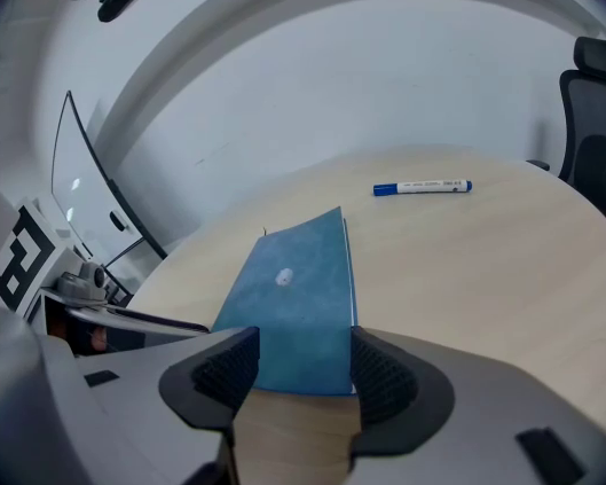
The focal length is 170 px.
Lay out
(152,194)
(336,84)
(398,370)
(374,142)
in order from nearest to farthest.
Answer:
(398,370) < (336,84) < (374,142) < (152,194)

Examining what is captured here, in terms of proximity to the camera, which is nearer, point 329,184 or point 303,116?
point 329,184

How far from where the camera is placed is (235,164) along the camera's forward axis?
2.560 feet

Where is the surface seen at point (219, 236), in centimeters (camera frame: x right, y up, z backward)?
(-22.5, 1.5, -43.8)

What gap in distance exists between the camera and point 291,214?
14.01 inches

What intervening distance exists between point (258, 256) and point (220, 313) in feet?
0.278

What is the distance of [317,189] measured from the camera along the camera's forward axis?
1.407ft

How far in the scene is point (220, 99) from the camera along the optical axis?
23.50 inches

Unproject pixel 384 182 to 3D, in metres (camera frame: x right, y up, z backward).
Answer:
(0.162, 0.118, -0.316)

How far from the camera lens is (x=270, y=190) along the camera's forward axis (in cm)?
63.5

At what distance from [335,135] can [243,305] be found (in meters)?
0.748

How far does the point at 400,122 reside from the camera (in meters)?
0.587

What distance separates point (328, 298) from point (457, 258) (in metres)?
0.127

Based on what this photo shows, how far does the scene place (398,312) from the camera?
120mm

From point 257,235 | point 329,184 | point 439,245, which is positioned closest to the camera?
point 439,245

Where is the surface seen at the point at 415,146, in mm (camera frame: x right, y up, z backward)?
(372, 315, -471)

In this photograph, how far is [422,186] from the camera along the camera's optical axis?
0.235 m

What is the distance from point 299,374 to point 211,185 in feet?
3.252

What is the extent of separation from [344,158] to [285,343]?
0.681 meters

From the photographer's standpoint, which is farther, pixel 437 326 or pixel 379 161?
pixel 379 161

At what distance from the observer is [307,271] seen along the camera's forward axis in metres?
0.157

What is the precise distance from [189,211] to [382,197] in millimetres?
1116
